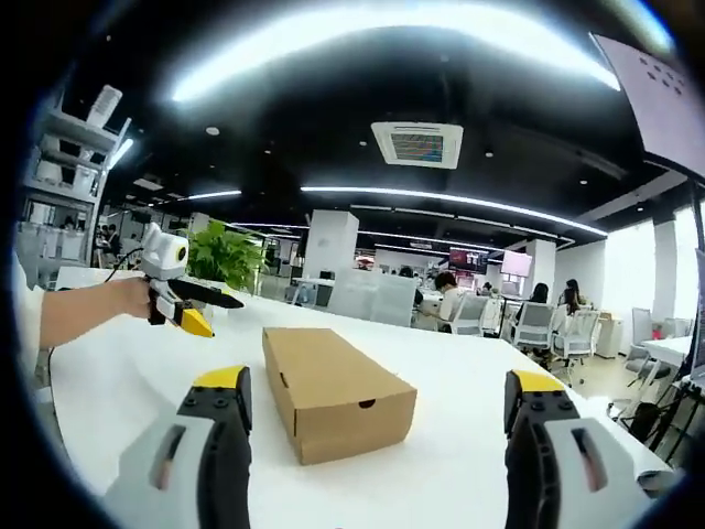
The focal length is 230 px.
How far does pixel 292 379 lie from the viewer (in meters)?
0.242

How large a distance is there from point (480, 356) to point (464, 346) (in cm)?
12.2

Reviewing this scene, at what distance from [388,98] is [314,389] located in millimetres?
2401

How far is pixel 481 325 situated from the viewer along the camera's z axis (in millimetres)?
2555

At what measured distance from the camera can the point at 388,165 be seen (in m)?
3.141

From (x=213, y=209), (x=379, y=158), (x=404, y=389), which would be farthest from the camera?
(x=213, y=209)

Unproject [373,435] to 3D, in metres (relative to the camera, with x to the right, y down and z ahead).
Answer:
(0.004, 0.207, 0.233)

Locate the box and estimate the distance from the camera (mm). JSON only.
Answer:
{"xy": [336, 391], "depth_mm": 235}

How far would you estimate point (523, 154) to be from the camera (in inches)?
85.36

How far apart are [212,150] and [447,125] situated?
340.1 cm

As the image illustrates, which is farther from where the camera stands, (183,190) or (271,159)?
(183,190)

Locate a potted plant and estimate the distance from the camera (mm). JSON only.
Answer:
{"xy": [226, 259], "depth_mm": 667}

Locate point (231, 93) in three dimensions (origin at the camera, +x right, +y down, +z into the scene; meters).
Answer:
(-1.480, -1.876, 1.592)

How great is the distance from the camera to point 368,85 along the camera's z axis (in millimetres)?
1652

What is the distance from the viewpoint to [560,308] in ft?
6.605

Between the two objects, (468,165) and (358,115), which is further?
(468,165)

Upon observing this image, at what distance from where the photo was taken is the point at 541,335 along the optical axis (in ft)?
6.918

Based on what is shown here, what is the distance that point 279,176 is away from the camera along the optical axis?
372.1cm

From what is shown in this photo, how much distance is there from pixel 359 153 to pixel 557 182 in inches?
118.52
